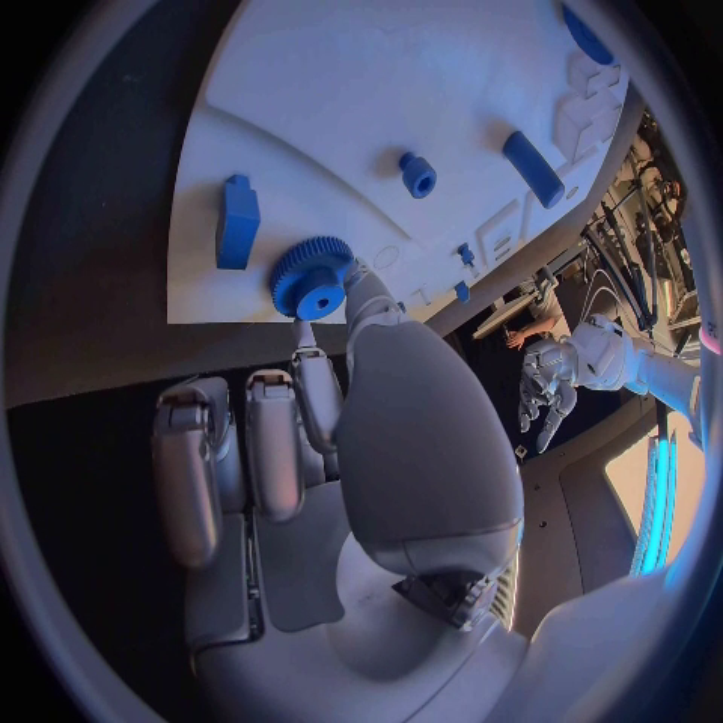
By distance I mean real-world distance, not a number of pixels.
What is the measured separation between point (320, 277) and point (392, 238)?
0.062 m

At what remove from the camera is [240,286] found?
0.113 metres

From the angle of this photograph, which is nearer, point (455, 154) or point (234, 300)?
point (455, 154)

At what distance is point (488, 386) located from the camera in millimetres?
2224

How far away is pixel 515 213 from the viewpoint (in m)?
0.148

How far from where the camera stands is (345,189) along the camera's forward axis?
0.288ft

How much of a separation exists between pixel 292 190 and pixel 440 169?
0.074 m

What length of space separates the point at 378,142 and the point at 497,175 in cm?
9.6

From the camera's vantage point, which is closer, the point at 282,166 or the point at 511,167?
the point at 282,166

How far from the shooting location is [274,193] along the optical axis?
75 millimetres

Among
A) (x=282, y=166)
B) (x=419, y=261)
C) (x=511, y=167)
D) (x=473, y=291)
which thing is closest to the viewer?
(x=282, y=166)

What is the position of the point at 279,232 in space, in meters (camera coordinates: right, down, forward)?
(-0.040, -0.054, 0.094)

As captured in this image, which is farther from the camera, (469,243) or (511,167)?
(469,243)

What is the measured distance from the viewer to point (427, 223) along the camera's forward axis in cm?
11.8

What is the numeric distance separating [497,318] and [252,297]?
176.5 centimetres

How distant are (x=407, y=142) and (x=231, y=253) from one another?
3.13 inches

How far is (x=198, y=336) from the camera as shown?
0.136 m

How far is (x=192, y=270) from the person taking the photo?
0.280ft

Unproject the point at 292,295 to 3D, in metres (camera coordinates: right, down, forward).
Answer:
(-0.040, -0.033, 0.122)

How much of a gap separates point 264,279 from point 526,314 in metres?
2.089

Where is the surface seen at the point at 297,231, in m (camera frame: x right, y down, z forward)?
(-0.032, -0.057, 0.099)

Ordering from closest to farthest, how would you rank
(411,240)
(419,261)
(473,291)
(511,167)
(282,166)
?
(282,166) → (511,167) → (411,240) → (419,261) → (473,291)

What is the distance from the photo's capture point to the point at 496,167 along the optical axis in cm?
8.7
